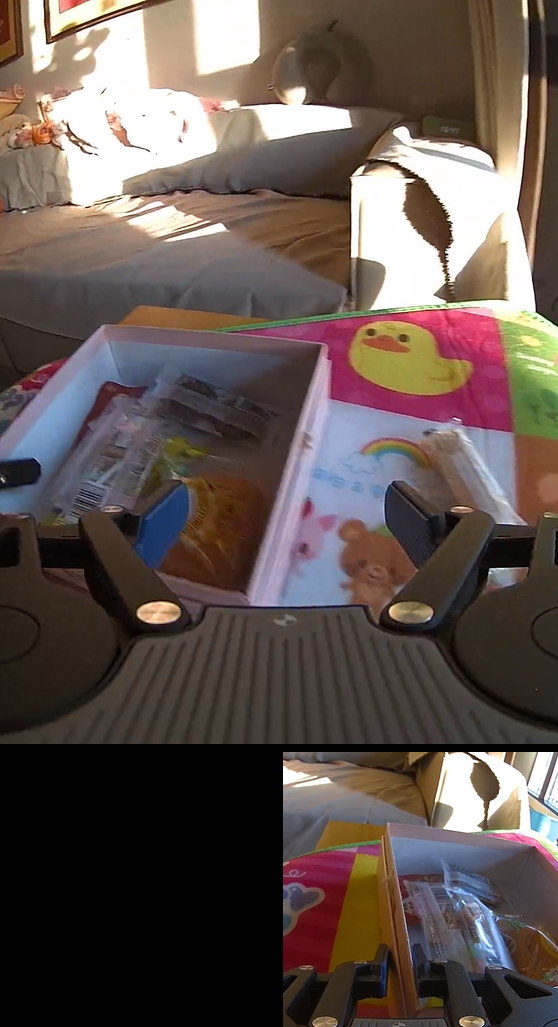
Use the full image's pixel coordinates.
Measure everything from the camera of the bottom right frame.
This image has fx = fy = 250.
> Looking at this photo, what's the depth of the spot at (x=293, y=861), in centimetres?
It's about 27.3 cm away.
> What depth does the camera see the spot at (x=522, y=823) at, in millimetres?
Maybe 667 mm.
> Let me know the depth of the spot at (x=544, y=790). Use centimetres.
That's 302.8 cm.
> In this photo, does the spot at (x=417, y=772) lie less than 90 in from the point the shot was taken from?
Yes.
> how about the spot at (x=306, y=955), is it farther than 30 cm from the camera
No.
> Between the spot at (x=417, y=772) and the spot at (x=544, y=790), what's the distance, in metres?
Around 2.901 m.
